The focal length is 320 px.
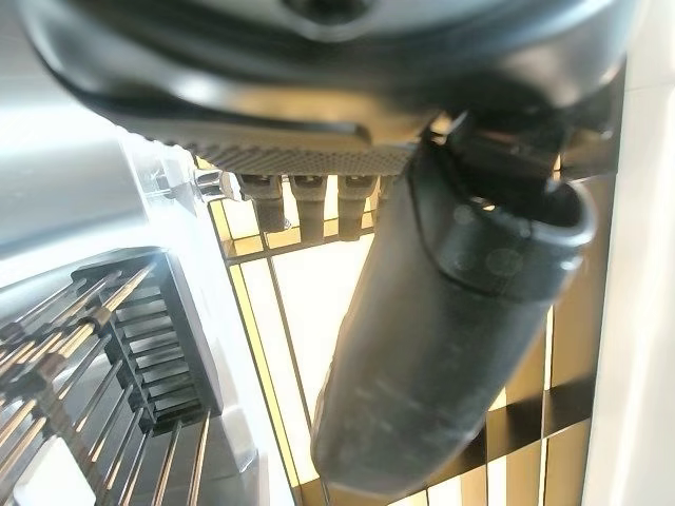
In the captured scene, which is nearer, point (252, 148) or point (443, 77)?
point (443, 77)

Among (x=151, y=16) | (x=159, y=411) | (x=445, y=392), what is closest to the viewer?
(x=151, y=16)

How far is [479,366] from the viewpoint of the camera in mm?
59

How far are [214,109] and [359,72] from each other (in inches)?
1.00

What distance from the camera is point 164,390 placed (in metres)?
0.372

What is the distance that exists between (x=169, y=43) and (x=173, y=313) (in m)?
0.375

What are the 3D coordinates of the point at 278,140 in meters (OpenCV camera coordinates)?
(-0.015, -0.026, 0.067)

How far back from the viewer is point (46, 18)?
0.042 m

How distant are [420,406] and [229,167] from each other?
72mm

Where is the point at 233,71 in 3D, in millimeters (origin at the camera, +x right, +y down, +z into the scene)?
(-18, -30, 49)

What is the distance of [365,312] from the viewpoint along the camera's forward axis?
64 millimetres

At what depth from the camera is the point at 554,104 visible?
0.169 feet

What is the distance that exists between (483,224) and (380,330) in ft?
0.091

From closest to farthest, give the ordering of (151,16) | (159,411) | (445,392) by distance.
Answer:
(151,16)
(445,392)
(159,411)

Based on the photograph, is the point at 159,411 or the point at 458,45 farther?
the point at 159,411

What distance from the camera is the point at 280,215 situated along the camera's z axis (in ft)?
0.465

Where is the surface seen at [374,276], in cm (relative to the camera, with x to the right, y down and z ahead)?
(0.5, 0.2, 6.2)

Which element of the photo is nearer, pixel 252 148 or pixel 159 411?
pixel 252 148

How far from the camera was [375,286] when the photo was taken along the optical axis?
0.202 ft

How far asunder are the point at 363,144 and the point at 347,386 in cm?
5.1

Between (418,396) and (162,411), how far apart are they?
409 mm

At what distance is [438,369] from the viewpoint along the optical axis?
0.200 ft

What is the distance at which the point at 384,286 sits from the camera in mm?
60
